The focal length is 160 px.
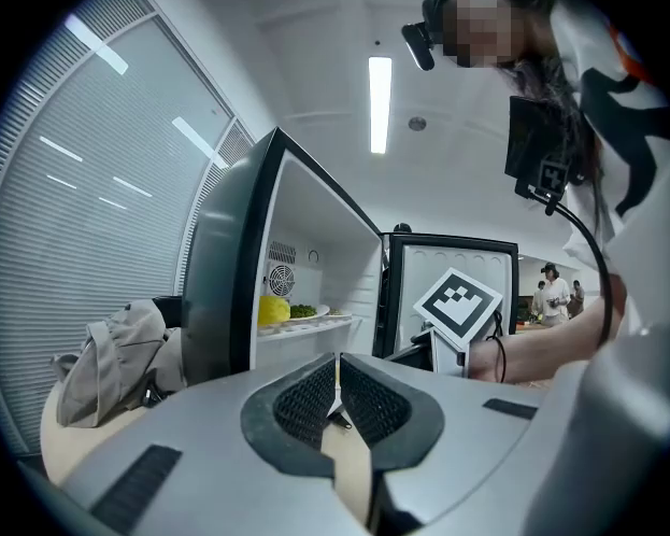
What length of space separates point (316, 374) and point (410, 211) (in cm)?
309.1

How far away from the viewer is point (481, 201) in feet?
7.582

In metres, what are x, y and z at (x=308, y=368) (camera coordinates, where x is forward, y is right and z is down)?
(0.081, -0.015, 0.056)

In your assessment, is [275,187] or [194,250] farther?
[194,250]

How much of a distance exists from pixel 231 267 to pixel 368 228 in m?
0.324

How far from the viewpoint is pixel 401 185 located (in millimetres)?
2708

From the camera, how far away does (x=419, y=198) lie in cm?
262.1

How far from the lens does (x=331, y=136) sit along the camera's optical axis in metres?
2.238

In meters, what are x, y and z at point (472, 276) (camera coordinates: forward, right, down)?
(0.375, 0.387, 0.021)

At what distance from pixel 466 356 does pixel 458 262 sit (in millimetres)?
392

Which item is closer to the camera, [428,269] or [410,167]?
[428,269]

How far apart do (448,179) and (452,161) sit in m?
0.356

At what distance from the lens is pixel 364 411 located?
73 millimetres

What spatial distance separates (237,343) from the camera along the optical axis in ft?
0.433

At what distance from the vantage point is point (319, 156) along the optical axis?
2675 mm

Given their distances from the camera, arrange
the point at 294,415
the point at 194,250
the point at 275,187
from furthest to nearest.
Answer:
the point at 194,250, the point at 275,187, the point at 294,415

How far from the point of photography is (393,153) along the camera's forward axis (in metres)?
2.389
